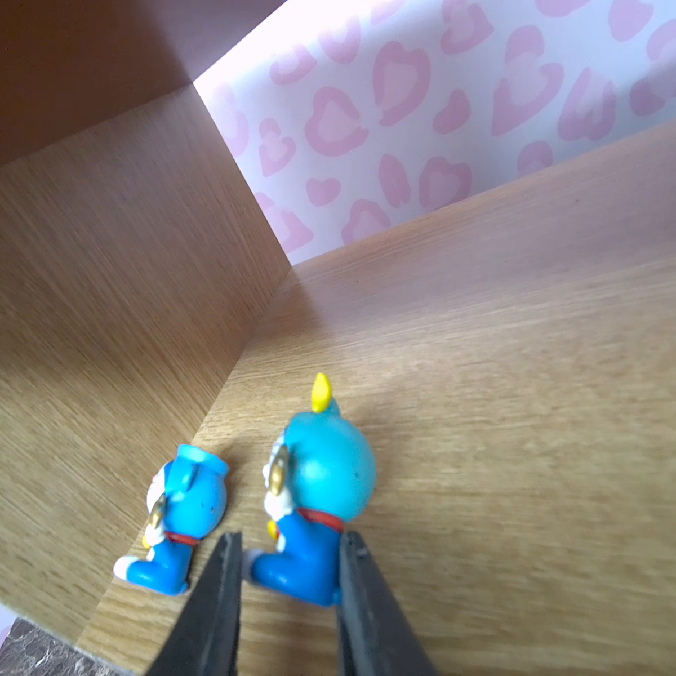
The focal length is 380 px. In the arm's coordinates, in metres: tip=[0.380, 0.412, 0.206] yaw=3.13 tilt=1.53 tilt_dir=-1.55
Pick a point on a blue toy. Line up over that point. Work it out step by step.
Blue toy: at (327, 468)
Spot straight below the gripper: (289, 555)
Gap right in the picture ≈ 0.015 m
Gap up in the picture ≈ 0.015 m
Picture right, in the arm's axes = (cos(yaw), sin(yaw)) = (cos(3.13), sin(3.13)) = (-1.000, 0.012)
Picture up, in the arm's axes = (-sin(yaw), cos(yaw)) = (-0.012, -1.000)
Move = gap right * picture right + gap up * picture up = 0.015 * (-1.000, 0.012) + 0.015 * (-0.012, -1.000) = (-0.015, -0.015) m
Target = tip + move = (0.380, 0.412) + (-0.015, -0.015) = (0.365, 0.397) m
Distance to move = sqrt((-0.015)^2 + (-0.015)^2) = 0.021 m
Already lined up (within 0.02 m)? 0.021 >= 0.02, so no
